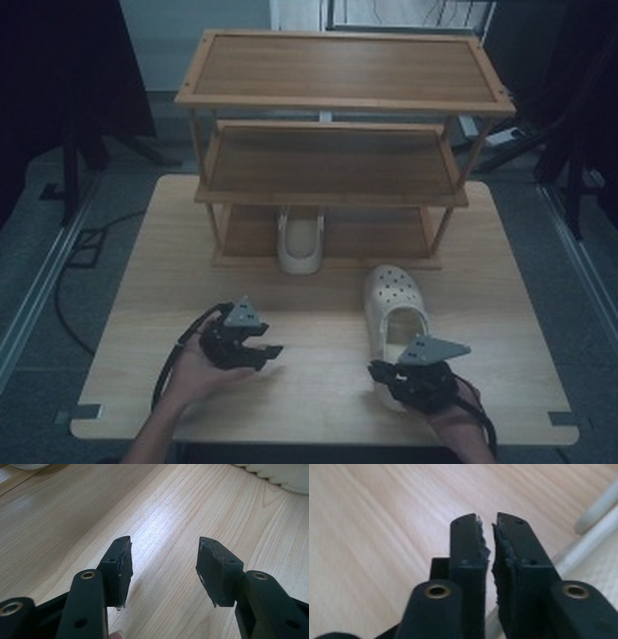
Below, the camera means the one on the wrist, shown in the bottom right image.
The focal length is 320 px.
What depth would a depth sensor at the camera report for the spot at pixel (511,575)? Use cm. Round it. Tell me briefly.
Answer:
The spot at pixel (511,575) is at a depth of 8cm.
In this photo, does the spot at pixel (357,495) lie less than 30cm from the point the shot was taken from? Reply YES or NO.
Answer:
YES
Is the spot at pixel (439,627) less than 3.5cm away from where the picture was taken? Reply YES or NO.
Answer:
NO
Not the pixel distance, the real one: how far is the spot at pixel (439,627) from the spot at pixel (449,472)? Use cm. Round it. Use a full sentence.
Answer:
The spot at pixel (439,627) and the spot at pixel (449,472) sit about 15cm from each other.
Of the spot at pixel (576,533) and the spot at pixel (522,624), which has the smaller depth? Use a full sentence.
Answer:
Between the spot at pixel (522,624) and the spot at pixel (576,533), the nearer to the camera turns out to be the spot at pixel (522,624).
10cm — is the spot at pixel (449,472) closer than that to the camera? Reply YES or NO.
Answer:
NO
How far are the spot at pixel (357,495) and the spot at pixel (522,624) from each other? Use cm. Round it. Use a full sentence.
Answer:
The spot at pixel (522,624) lies at a distance from the spot at pixel (357,495) of about 15cm.
